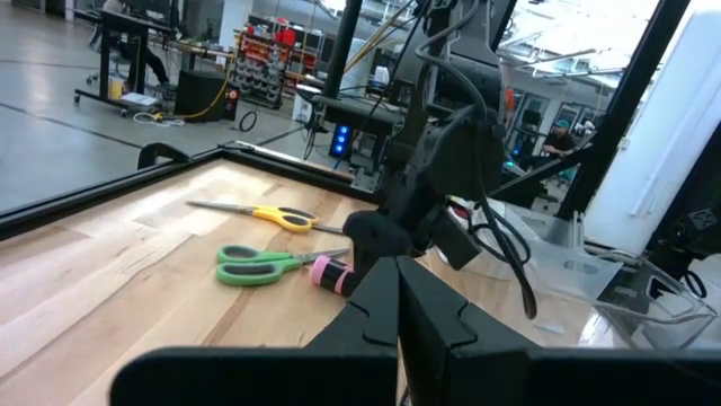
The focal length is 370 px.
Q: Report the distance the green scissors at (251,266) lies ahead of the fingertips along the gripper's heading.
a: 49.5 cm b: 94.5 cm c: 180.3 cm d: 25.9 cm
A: d
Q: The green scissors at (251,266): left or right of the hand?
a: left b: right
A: a
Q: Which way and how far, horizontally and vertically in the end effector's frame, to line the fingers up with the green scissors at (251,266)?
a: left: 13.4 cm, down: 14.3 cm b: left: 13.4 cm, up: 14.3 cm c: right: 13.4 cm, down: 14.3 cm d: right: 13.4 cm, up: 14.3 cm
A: a
